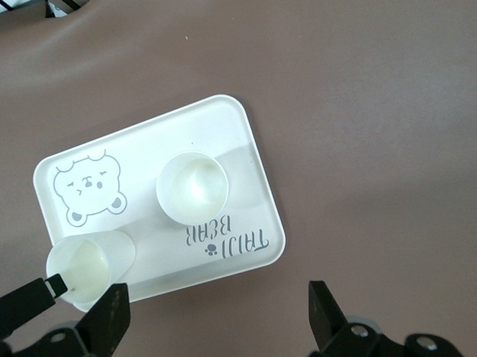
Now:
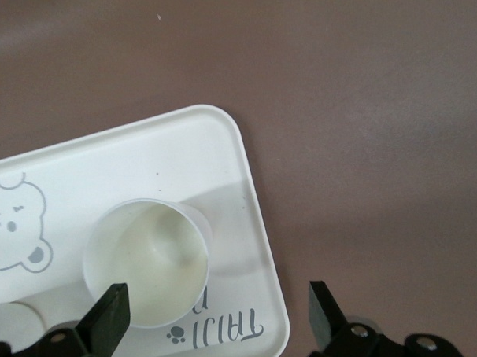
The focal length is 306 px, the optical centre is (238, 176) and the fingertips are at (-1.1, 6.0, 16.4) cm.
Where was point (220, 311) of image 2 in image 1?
[239, 232]
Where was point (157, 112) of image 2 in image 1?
[190, 102]
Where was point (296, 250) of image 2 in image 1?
[287, 189]
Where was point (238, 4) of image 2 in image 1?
[238, 24]
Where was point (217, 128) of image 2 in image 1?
[230, 110]
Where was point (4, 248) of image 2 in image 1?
[96, 199]
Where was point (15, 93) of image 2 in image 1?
[96, 97]
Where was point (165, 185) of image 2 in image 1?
[198, 150]
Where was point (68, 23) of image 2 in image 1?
[127, 47]
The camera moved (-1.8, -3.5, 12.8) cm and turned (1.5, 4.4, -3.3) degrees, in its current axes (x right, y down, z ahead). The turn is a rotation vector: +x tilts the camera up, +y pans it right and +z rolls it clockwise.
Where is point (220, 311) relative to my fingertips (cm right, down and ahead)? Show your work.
Match in image 1: (239, 232)
Lens distortion: small
With the camera's turn undone = (239, 232) rotated by (-1.5, -4.4, 3.3) degrees = (212, 240)
Shift in y = 240 - 311 = -71 px
Pixels from centre = 240 - 176 = 64 px
Depth = (focal length * move down - pixels from centre * move ahead) / shift = (306 * (-3.5) - 64 * 12.8) / (-71) = (-1071 - 819.2) / (-71) = -1890.2 / (-71) = 26.6 cm
Right of the camera ≈ -1.7 cm
Down from the camera ≈ 11.9 cm
Offset = (right, down, depth) - fingertips = (-1.7, 11.9, 26.6) - (-1.1, 6.0, 16.4) = (-0.6, 5.9, 10.2) cm
Between the fingers? no
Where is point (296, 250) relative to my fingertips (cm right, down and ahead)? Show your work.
Match in image 1: (287, 189)
Lens distortion: small
With the camera's turn undone = (287, 189) rotated by (-1.5, -4.4, 3.3) degrees = (262, 199)
Shift in y = 199 - 250 = -51 px
Pixels from centre = 199 - 176 = 23 px
Depth = (focal length * move down - pixels from centre * move ahead) / shift = (306 * (-3.5) - 23 * 12.8) / (-51) = (-1071 - 294.4) / (-51) = -1365.4 / (-51) = 26.8 cm
Right of the camera = (x - centre x) * depth / focal length = (296 - 238) * 26.8 / 306 = 5.1 cm
Down from the camera = (y - centre y) * depth / focal length = (250 - 176) * 26.8 / 306 = 6.5 cm
Offset = (right, down, depth) - fingertips = (5.1, 6.5, 26.8) - (-1.1, 6.0, 16.4) = (6.2, 0.5, 10.4) cm
Between the fingers? no
